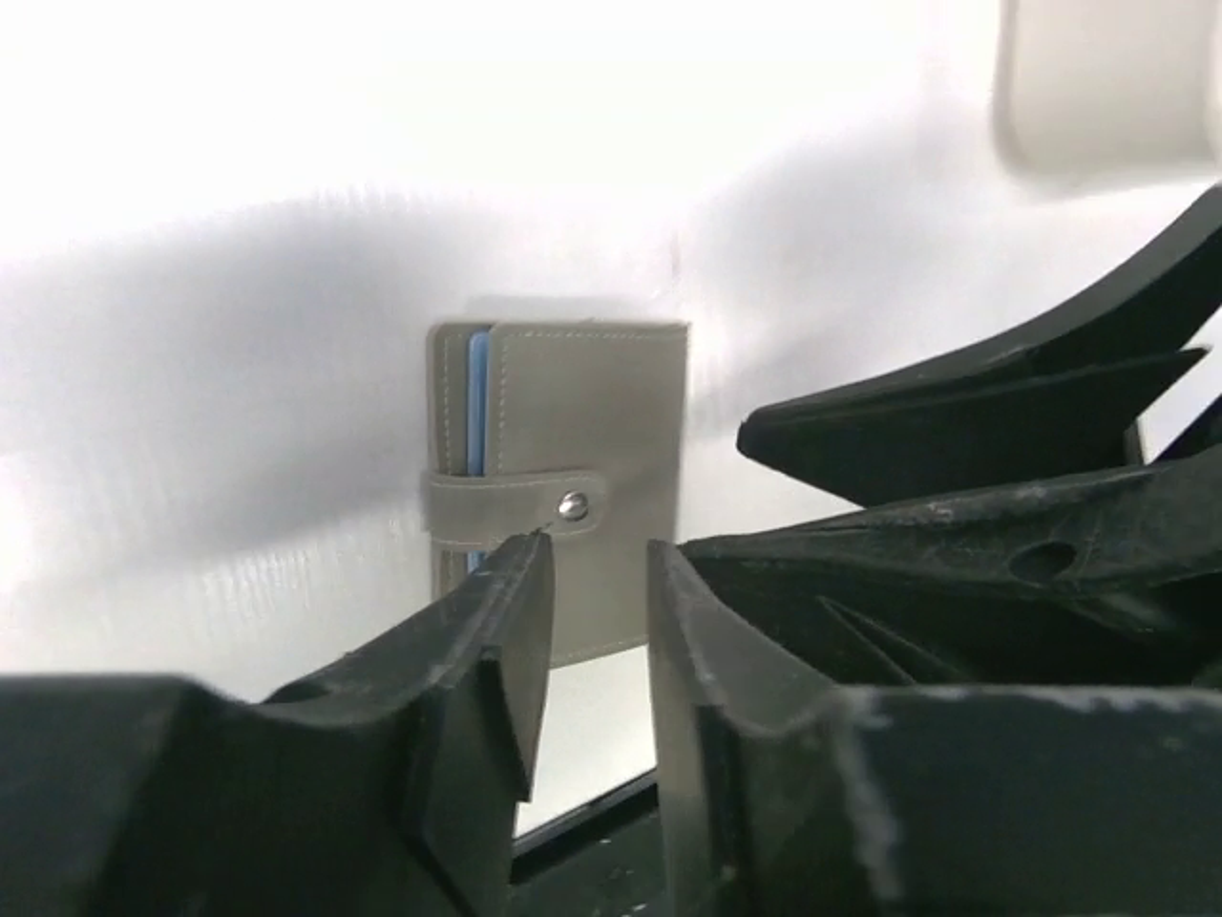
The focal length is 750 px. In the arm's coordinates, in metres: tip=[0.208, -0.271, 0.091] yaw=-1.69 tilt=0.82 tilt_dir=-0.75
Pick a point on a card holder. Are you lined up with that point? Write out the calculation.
Card holder: pixel (583, 430)
Going straight down, the gripper lands at: (462, 461)
Gap right in the image ≈ 0.035 m
Gap up in the image ≈ 0.006 m
Image right, in the arm's axes = (cos(yaw), sin(yaw)) = (cos(-1.69), sin(-1.69)) = (-0.119, -0.993)
Image up, in the arm's axes = (-sin(yaw), cos(yaw)) = (0.993, -0.119)
Move = gap right × image right + gap up × image up = 0.035 × (-0.119, -0.993) + 0.006 × (0.993, -0.119) = (0.002, -0.035) m
Target = tip + move = (0.208, -0.271) + (0.002, -0.035) = (0.210, -0.306) m
Length of the move = √(0.002² + (-0.035)²) = 0.035 m
Lined up (within 0.02 m)? 0.035 ≥ 0.02, so no
